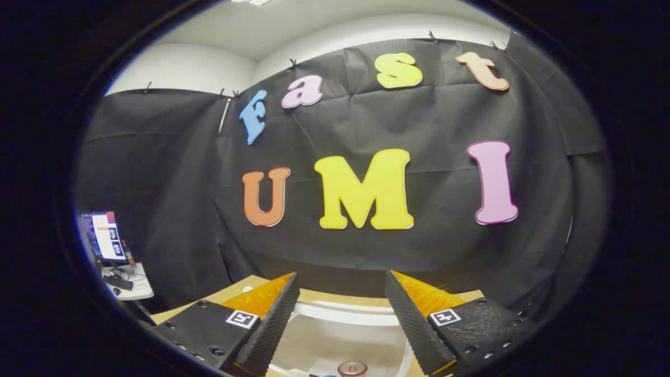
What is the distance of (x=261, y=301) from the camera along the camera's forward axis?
0.09 metres

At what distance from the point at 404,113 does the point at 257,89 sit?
36.99 inches

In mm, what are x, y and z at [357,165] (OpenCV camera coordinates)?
(77, -91, 610)

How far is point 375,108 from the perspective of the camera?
0.59 meters

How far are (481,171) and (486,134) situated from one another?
157mm

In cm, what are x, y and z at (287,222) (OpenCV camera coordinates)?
(-20.5, 16.4, 72.8)

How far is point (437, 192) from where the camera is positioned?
0.49 m

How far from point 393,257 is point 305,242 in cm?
35.4

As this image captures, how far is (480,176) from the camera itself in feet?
1.36

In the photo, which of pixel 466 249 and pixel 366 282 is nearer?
pixel 466 249

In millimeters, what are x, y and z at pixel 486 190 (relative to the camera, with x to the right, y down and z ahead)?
(467, -1, 398)

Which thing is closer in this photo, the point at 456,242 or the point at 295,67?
the point at 456,242

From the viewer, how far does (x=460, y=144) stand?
1.505 ft

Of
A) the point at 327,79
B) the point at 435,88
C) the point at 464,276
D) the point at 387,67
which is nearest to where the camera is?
the point at 464,276

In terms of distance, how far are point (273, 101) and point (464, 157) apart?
0.94m

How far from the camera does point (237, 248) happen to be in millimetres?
860

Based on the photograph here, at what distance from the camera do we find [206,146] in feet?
2.97

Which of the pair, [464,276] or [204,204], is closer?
[464,276]

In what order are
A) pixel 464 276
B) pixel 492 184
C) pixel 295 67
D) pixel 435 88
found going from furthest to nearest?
1. pixel 295 67
2. pixel 435 88
3. pixel 464 276
4. pixel 492 184

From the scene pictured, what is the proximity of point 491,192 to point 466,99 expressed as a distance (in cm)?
38.5

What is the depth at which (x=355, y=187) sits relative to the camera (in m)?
0.61

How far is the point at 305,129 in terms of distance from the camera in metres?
0.71

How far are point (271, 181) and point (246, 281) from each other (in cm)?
62.3
